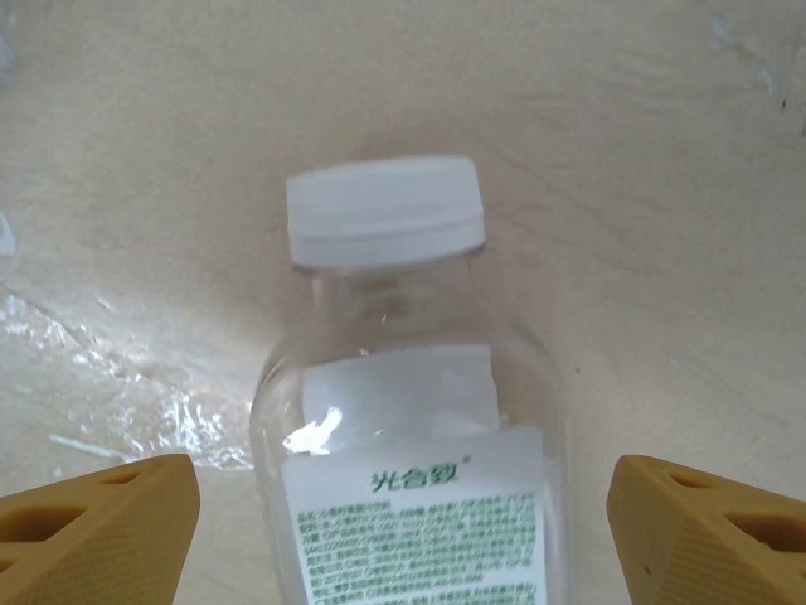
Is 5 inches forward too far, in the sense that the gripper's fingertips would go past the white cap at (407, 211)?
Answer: Yes.
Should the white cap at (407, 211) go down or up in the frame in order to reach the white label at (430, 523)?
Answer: down
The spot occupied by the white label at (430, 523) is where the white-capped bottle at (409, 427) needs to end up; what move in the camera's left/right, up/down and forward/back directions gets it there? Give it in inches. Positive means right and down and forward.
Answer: [+0.2, +0.8, +0.0]
